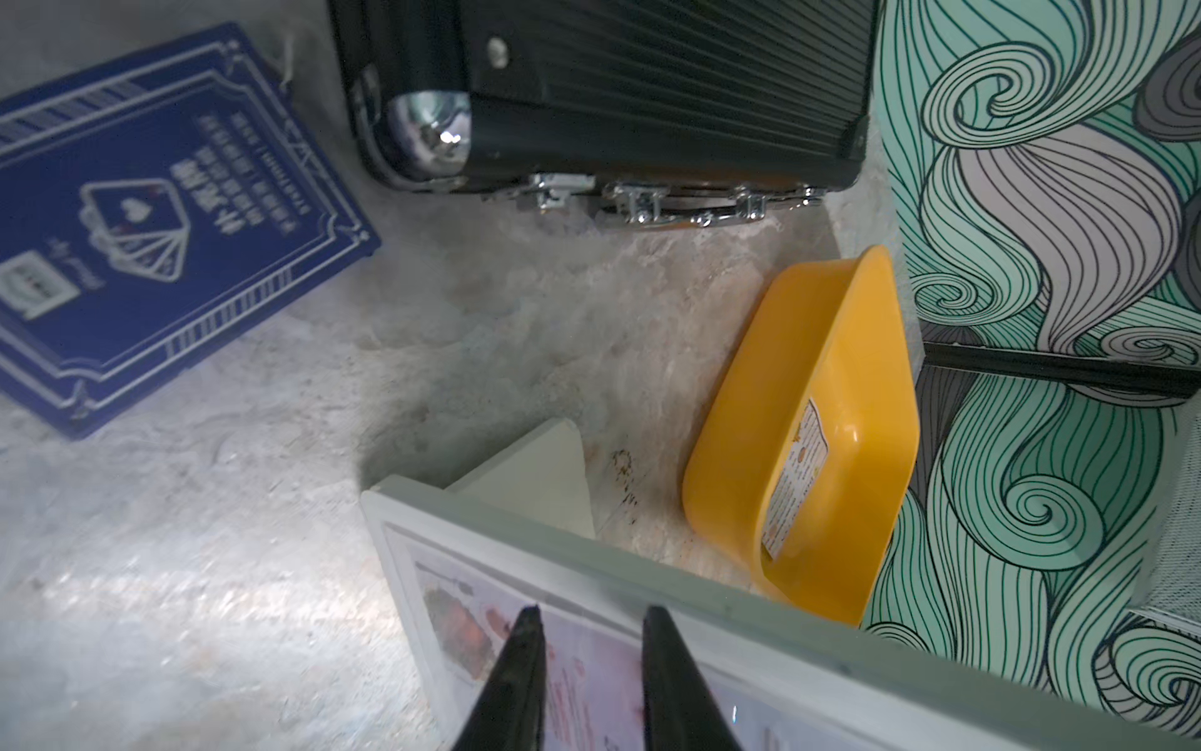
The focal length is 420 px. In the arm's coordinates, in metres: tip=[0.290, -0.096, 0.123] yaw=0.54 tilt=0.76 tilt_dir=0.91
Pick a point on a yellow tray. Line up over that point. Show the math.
Yellow tray: pixel (779, 363)
Where the gripper would land: (509, 548)
Offset right in the image ~ 0.227 m
Offset up in the image ~ 0.020 m
Image right, in the arm's axes = (cos(yaw), sin(yaw)) = (cos(0.54), sin(0.54)) = (0.858, 0.514)
Image up, in the arm's axes = (-sin(yaw), cos(yaw)) = (-0.514, 0.858)
Move = offset right * image right + offset up * image up = 0.227 * (0.858, 0.514) + 0.020 * (-0.514, 0.858) = (0.184, 0.134) m
New position = tip + move = (0.290, -0.096) + (0.184, 0.134) = (0.474, 0.038) m
Length of the move = sqrt(0.184**2 + 0.134**2) = 0.228 m
Lined up to begin with (within 0.02 m)? 0.228 >= 0.02, so no
